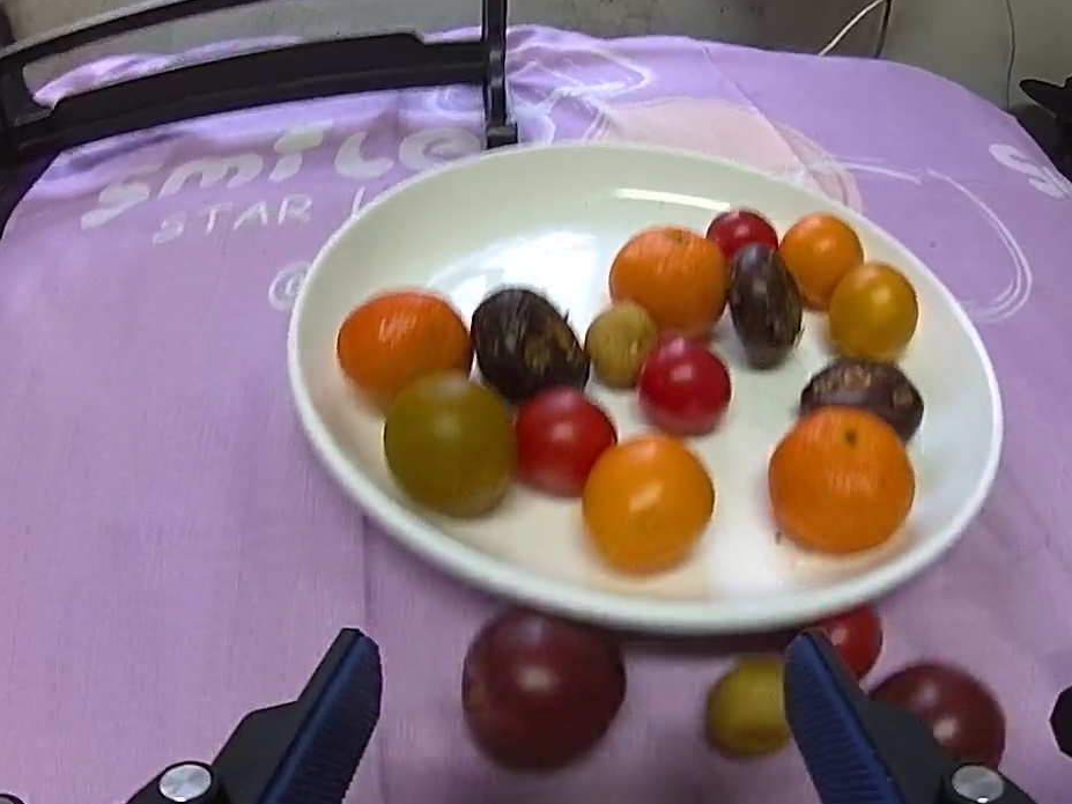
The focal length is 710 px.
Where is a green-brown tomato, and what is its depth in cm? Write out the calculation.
Position in the image: (449, 443)
Edge pixels: (449, 370), (449, 517)
Span in the image = 517 - 370 = 147 px
True span ≈ 4.0 cm
Distance = focal length × true span / span in the image = 710 × 4.0 / 147 = 19.3 cm
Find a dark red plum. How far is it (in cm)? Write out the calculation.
Position in the image: (541, 688)
Edge pixels: (462, 677), (618, 715)
Span in the image = √((618 - 462)² + (715 - 677)²) = 161 px
True span ≈ 3.7 cm
Distance = focal length × true span / span in the image = 710 × 3.7 / 161 = 16.3 cm
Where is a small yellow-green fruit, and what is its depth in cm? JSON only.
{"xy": [745, 706], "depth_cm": 16.4}
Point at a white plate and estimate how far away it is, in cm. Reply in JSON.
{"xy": [475, 212], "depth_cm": 29.9}
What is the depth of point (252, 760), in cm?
7.9
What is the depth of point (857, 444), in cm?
19.3
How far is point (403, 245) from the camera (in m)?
0.277
